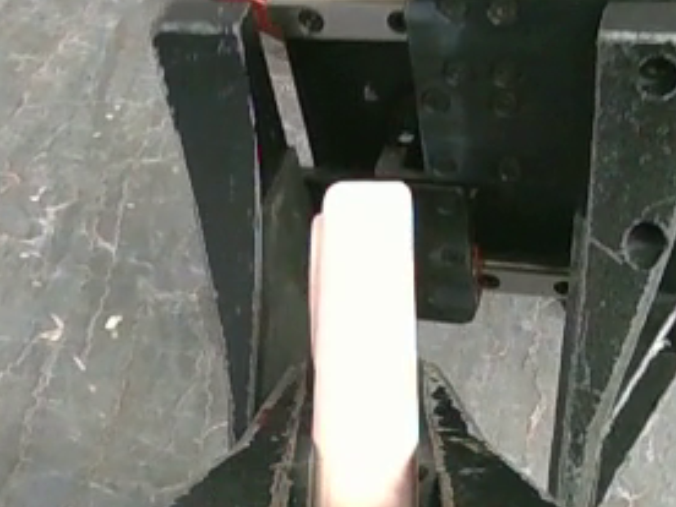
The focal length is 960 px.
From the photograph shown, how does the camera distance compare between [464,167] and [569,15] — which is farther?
[464,167]

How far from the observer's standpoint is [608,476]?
0.727 ft

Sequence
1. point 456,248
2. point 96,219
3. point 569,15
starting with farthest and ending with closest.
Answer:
1. point 96,219
2. point 456,248
3. point 569,15

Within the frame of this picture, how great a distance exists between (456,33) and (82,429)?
0.26 meters

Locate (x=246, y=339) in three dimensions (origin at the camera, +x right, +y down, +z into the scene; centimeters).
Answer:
(-2.0, 1.8, 20.8)

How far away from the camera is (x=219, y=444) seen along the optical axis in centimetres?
39.2

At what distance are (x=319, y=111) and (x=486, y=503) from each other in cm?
15.1

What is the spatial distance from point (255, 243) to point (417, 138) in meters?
0.05

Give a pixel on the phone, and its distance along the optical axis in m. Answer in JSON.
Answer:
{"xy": [371, 263], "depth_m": 0.120}

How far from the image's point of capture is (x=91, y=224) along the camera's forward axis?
0.44 meters

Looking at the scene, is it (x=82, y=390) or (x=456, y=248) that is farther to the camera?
(x=82, y=390)

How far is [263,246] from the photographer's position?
206 mm

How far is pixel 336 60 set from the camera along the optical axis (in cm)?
21.8

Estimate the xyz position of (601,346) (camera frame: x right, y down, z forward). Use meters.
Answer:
(0.051, 0.018, 0.184)

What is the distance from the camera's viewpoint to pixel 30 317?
0.41 meters

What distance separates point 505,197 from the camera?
21.9cm

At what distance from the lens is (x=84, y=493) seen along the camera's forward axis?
1.218 feet

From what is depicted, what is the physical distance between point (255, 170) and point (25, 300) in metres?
0.24
